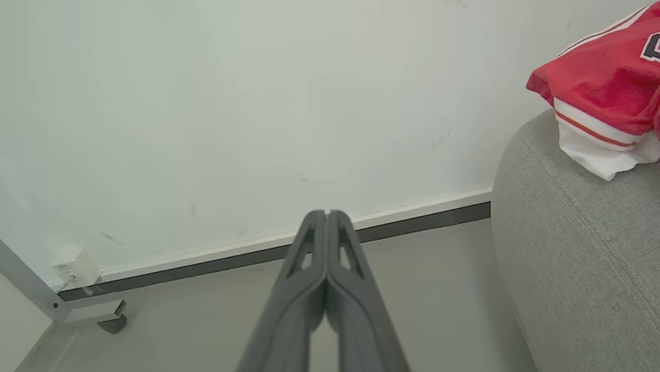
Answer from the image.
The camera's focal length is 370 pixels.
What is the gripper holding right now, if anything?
The gripper is closed and isn't holding anything.
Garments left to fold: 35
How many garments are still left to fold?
There are 35 garments left to fold.
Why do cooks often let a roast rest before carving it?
Resting helps the meat keep more of its juices when it is cut.
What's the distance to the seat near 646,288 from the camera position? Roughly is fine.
22 centimeters
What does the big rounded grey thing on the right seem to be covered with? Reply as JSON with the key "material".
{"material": "fabric"}
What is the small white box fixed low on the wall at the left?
It looks like a wall power outlet.
